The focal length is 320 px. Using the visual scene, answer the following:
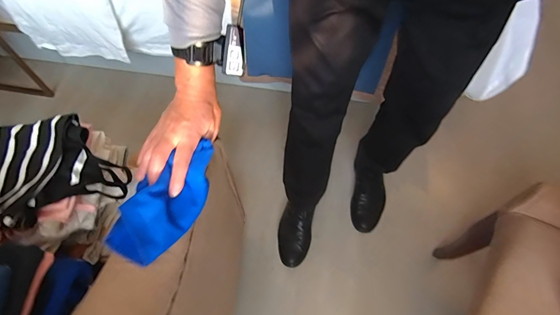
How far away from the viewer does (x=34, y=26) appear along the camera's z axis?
1.11 meters

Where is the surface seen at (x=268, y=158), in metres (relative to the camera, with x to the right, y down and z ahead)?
(-0.041, 0.006, 1.158)

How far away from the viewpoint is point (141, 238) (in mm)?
409

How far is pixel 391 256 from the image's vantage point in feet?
3.42

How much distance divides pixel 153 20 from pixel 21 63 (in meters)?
0.91

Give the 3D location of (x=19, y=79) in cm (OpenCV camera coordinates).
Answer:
(-129.9, -38.5, 158.3)

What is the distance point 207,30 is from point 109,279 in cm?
35.1

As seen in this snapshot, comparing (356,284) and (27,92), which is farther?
(27,92)

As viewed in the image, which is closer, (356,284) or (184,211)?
(184,211)

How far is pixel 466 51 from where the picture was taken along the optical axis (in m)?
0.58

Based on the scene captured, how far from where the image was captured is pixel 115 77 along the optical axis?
1.41m

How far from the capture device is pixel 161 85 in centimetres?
138.0

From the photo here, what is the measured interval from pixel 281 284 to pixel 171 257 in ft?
1.98

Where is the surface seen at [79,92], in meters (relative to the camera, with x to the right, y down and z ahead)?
(-0.865, -0.278, 1.374)

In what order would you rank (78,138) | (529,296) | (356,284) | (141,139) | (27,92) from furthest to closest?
(27,92) → (141,139) → (356,284) → (529,296) → (78,138)

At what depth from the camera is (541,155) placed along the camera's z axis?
117.0 cm

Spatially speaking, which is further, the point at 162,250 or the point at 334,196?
the point at 334,196

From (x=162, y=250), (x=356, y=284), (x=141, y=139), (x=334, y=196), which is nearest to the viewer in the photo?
(x=162, y=250)

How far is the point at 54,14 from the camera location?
1.04m

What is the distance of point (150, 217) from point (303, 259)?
25.96 inches

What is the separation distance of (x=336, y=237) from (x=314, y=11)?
0.70m

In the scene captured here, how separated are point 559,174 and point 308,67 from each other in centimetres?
102.9

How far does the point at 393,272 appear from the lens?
3.340 feet
